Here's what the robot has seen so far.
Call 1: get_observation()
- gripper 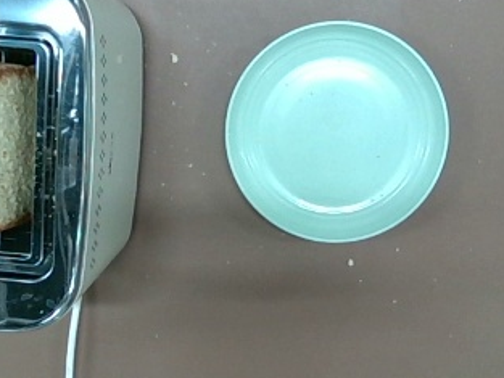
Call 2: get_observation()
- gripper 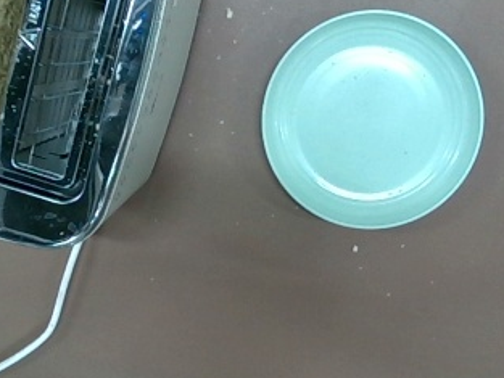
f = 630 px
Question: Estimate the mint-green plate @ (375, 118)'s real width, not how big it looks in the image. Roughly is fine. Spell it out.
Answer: Twenty centimetres

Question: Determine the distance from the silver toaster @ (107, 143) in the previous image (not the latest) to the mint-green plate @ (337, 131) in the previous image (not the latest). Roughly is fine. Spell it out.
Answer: Twenty-two centimetres

